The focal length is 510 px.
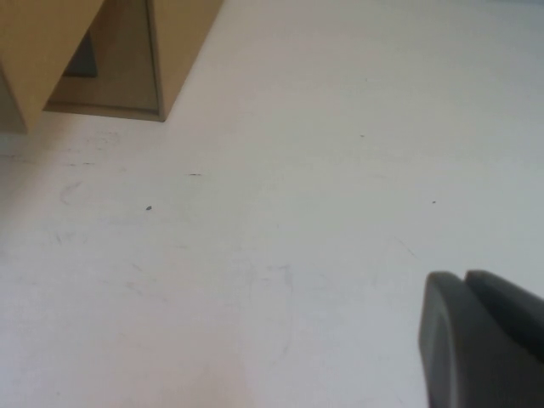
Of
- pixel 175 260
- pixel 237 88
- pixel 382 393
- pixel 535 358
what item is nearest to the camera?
pixel 535 358

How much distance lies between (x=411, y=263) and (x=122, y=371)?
0.18 m

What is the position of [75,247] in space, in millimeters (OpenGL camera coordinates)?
(-116, -23, -316)

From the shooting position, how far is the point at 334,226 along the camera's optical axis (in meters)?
0.34

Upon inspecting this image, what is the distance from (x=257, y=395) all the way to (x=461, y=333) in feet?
0.57

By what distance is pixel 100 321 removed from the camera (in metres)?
0.27

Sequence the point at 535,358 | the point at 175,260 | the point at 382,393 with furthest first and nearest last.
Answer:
the point at 175,260, the point at 382,393, the point at 535,358

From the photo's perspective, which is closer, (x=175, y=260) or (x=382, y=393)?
(x=382, y=393)

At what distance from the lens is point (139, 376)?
9.84 inches

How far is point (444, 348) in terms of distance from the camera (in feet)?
0.33

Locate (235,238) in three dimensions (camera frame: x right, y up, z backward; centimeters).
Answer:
(-1.9, -1.8, -32.5)

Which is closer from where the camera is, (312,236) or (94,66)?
(312,236)

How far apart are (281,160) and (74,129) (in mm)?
171

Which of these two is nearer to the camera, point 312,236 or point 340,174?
point 312,236

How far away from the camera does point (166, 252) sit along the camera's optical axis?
0.32 meters

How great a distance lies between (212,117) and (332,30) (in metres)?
0.24

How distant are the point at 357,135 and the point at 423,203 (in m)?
0.09

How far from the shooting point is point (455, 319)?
9.1 centimetres

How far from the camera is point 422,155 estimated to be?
0.40 meters

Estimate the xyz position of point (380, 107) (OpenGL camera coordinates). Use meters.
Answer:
(0.103, 0.092, -0.460)

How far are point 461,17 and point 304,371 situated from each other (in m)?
0.55

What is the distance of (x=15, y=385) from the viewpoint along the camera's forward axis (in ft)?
0.80

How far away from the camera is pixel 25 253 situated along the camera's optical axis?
31.1 centimetres
